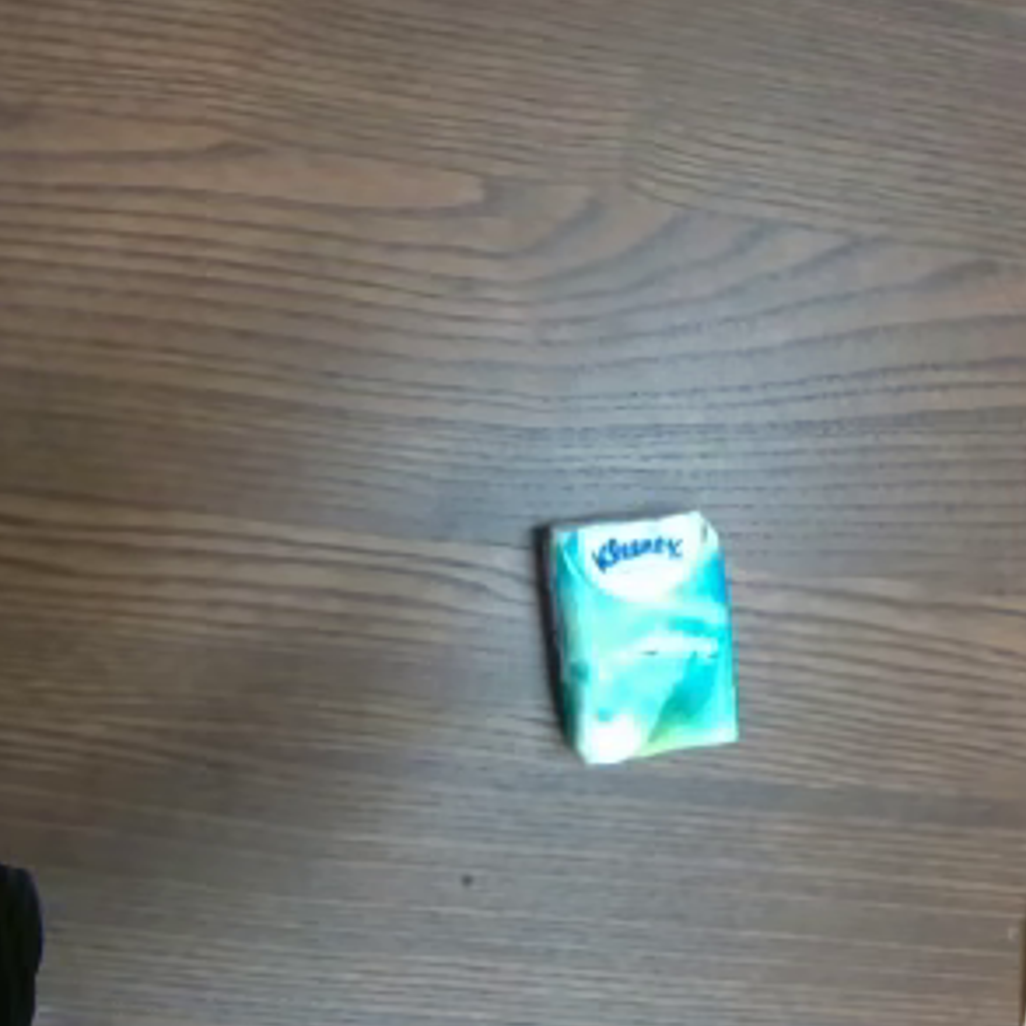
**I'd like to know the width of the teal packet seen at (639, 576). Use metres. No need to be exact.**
About 0.05 m.

